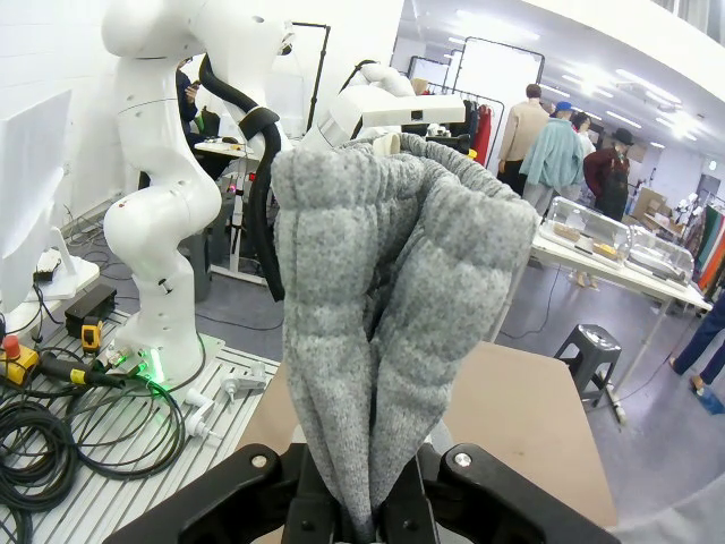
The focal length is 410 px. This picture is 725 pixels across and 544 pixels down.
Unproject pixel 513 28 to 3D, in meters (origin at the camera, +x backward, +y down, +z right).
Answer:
(-3.962, -2.998, 1.777)

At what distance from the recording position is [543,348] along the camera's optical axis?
253.0cm

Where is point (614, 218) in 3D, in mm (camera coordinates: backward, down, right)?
(-3316, -607, 2357)

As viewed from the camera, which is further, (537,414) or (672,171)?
(672,171)

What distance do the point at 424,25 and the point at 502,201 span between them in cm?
572.2

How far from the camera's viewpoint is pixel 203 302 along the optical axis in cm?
232.0

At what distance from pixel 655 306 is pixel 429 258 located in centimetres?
478.6

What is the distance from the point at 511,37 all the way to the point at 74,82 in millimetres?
4638

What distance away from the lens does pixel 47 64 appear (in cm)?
179.9

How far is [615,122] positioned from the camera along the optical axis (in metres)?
4.674

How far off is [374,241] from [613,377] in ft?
9.466

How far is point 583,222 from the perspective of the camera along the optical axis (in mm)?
1736

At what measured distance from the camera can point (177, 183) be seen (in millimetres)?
677

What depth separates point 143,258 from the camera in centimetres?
58.8

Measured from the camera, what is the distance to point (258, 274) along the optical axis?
8.829ft

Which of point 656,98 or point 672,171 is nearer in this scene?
point 656,98

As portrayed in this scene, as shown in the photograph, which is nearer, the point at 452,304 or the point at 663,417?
the point at 452,304

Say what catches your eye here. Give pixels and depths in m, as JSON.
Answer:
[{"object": "bunched cloth", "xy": [374, 329], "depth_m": 0.083}]
